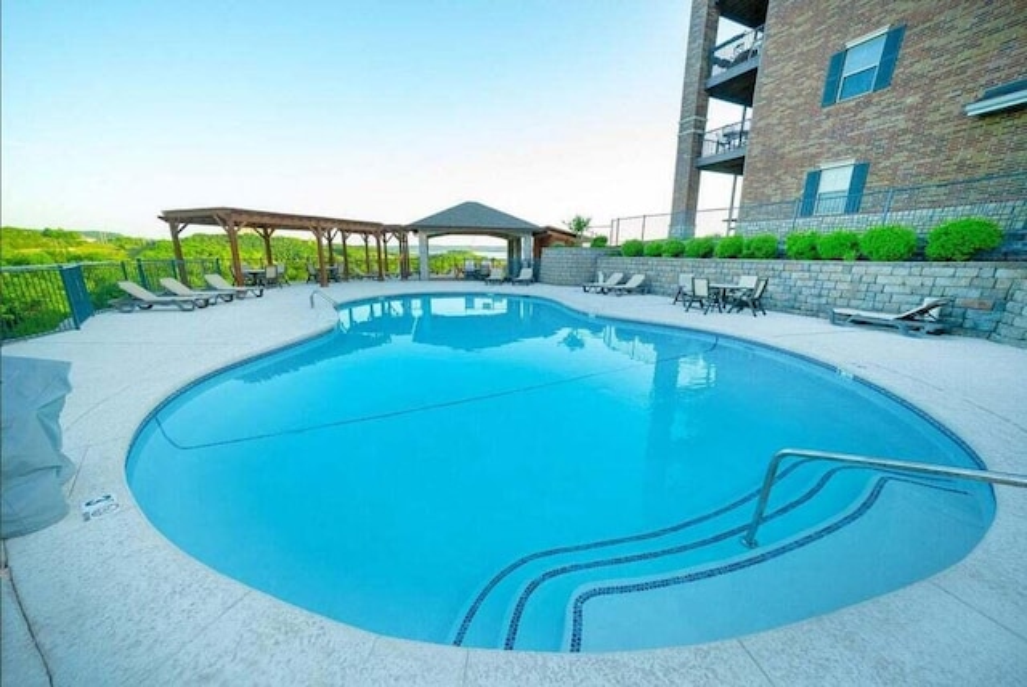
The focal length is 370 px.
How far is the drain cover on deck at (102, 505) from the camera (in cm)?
243.0
